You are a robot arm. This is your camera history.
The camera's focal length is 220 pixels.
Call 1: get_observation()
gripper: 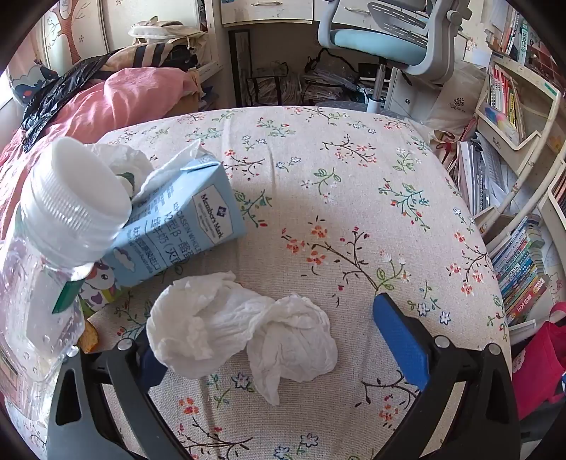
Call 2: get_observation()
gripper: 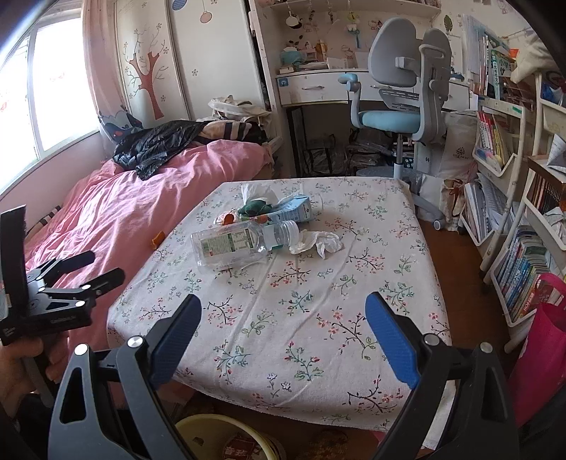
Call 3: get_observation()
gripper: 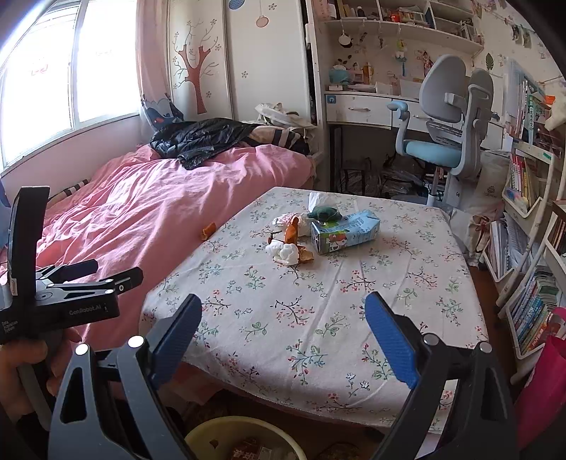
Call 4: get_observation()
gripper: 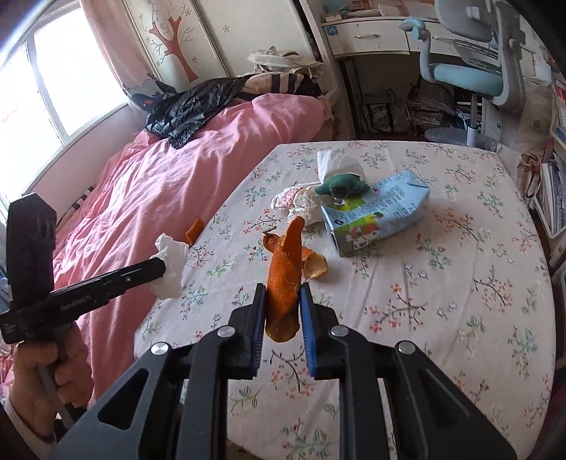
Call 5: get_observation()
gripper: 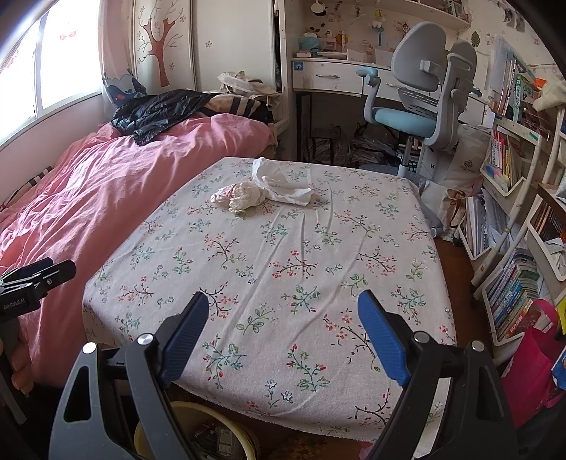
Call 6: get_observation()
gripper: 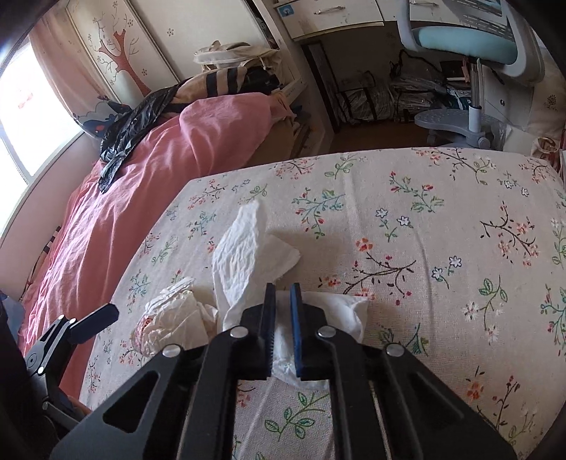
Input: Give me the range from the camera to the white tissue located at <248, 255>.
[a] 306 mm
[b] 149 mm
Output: b
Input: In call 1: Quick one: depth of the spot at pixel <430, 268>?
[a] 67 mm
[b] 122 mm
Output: b
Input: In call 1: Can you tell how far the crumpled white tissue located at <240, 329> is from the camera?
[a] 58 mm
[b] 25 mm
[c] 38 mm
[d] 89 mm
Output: d
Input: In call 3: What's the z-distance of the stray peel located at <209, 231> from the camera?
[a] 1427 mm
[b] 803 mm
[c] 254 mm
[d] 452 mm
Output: d
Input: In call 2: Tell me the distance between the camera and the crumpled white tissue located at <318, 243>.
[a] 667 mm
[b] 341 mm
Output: b
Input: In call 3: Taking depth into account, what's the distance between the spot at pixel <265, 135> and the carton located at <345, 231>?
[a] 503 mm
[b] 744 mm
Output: b
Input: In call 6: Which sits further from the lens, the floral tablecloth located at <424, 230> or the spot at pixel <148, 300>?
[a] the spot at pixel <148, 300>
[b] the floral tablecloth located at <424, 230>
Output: a
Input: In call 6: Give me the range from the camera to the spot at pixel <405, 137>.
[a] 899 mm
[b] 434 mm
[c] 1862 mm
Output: a
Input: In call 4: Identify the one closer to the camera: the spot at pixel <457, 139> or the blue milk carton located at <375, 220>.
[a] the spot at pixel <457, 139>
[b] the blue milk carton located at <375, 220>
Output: b
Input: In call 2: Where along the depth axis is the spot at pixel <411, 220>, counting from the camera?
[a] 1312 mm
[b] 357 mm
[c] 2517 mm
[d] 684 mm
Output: b
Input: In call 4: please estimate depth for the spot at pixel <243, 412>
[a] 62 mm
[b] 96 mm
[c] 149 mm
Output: c
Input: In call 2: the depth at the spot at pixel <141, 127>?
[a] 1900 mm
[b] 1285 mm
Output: b
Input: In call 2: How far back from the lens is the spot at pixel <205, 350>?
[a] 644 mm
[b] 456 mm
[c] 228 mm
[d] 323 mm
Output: c
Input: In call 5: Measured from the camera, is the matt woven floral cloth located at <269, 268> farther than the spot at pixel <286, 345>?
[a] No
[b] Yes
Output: b
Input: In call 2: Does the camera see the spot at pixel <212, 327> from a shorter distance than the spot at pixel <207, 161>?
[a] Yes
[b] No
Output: a
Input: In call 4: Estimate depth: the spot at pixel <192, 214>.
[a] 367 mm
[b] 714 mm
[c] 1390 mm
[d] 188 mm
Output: a
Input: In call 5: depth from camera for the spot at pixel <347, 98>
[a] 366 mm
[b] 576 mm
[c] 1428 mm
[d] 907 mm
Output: c
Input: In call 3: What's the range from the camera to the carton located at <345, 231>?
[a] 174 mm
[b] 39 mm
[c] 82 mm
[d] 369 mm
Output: d
